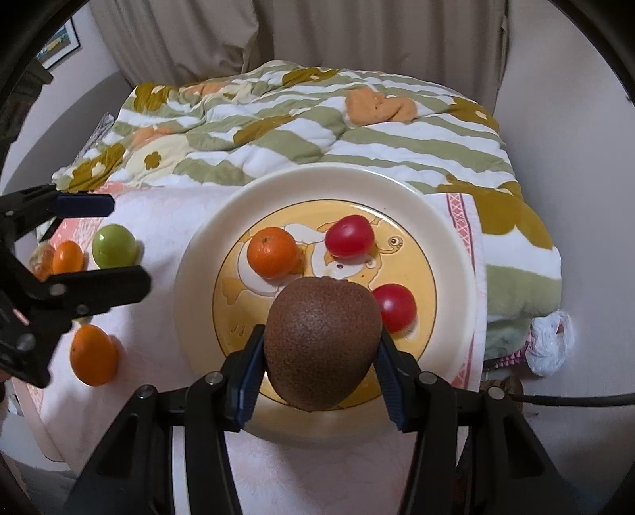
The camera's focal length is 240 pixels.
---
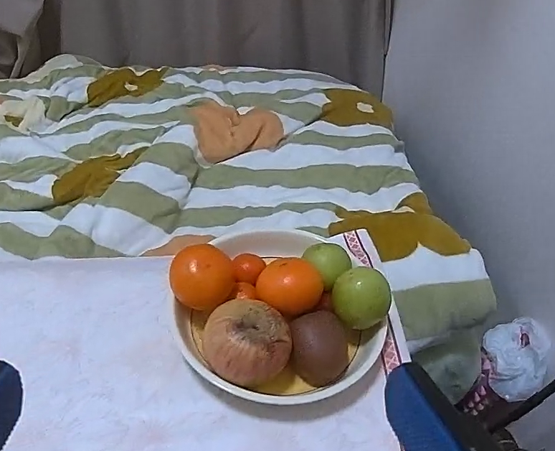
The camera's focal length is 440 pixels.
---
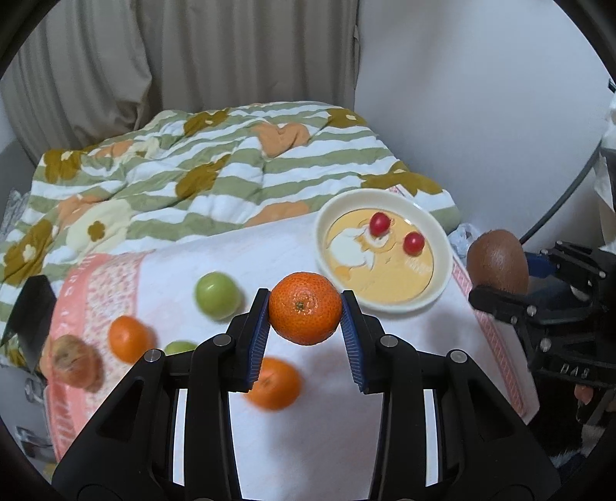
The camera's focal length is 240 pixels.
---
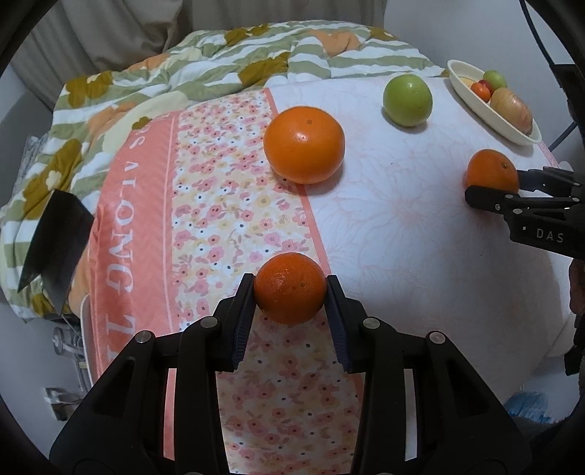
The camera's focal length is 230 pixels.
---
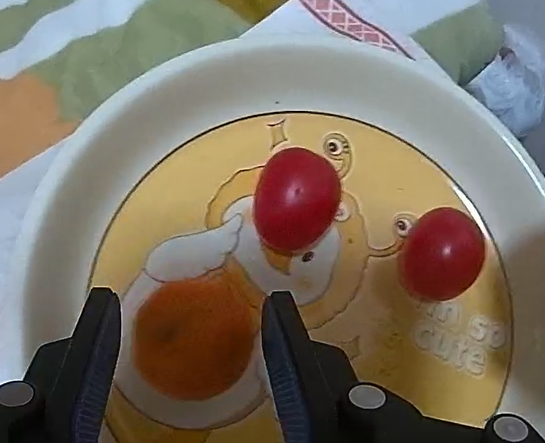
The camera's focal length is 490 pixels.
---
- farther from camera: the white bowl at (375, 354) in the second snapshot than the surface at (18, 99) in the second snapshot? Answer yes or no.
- no
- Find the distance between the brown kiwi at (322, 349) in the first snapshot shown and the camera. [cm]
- ~8.9cm
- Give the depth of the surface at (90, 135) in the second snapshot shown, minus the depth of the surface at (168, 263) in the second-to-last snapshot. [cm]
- 82.1cm
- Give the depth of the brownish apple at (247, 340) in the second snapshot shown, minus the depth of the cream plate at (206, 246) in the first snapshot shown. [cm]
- 14.6cm
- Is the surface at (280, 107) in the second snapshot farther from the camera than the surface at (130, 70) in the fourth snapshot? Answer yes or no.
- yes
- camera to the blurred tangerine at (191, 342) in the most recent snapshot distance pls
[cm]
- ~14.1cm
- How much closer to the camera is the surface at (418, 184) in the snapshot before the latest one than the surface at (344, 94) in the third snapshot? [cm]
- 103.6cm
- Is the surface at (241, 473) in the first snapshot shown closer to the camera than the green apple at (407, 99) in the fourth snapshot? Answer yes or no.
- yes
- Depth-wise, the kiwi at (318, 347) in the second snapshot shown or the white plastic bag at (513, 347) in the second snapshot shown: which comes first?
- the kiwi
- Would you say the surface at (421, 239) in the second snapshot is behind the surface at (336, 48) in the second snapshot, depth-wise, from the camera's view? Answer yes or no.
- no
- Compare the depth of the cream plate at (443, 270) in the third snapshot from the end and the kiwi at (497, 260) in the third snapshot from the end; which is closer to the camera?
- the kiwi
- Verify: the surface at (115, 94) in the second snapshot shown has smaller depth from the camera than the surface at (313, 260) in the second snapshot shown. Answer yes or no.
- no
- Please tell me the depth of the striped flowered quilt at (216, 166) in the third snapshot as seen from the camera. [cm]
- ~71.3cm
